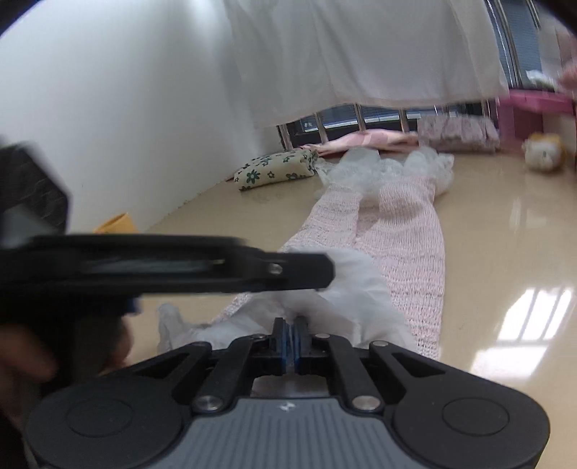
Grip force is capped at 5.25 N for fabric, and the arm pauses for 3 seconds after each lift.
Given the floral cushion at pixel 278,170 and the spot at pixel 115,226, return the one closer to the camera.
The spot at pixel 115,226 is closer.
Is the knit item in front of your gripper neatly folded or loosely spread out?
It is loosely spread out across the surface.
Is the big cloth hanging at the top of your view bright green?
No, it's white.
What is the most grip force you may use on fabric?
I may use at most 5.25 N on fabric.
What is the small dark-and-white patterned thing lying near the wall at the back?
A floral cushion
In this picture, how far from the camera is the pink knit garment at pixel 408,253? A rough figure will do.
Around 0.21 m.
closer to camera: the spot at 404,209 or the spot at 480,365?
The spot at 480,365 is closer.
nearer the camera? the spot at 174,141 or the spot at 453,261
The spot at 453,261 is closest.
